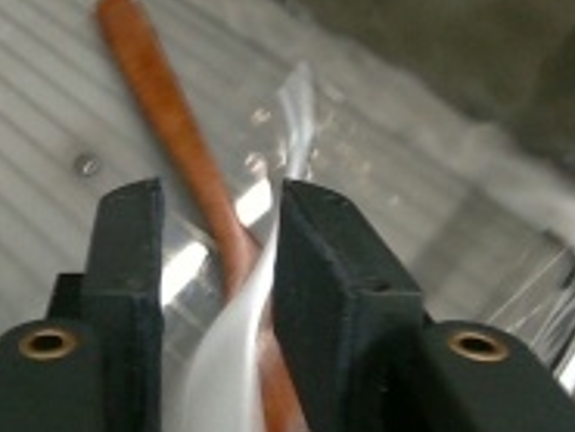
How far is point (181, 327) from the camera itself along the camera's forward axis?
182 mm

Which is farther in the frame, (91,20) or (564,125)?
(91,20)

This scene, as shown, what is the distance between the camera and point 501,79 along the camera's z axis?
0.20m

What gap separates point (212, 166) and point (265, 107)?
0.103 ft

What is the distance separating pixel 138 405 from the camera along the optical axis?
0.257 ft

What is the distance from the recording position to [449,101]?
8.58 inches

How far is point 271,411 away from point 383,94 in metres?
0.11

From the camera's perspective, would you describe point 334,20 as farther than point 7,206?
Yes

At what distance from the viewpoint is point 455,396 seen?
6.6 centimetres

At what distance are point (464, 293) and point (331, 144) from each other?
0.193 feet

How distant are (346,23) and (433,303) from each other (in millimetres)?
90

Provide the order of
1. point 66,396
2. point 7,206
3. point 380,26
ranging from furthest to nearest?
point 380,26, point 7,206, point 66,396

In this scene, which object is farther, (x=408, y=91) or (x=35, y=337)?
(x=408, y=91)

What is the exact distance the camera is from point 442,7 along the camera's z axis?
0.19 metres

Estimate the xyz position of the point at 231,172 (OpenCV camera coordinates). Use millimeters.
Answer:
(-18, -13, 207)

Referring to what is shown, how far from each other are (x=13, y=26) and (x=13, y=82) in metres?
0.03

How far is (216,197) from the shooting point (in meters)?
0.20

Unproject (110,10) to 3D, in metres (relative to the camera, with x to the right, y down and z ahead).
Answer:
(-0.062, -0.072, 0.227)

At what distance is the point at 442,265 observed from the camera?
20.2cm

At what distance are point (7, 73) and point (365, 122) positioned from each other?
120 millimetres

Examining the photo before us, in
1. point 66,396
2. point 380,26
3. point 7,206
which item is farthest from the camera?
point 380,26

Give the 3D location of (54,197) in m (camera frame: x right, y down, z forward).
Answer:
(-0.070, -0.006, 0.195)

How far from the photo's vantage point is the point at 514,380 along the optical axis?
69mm
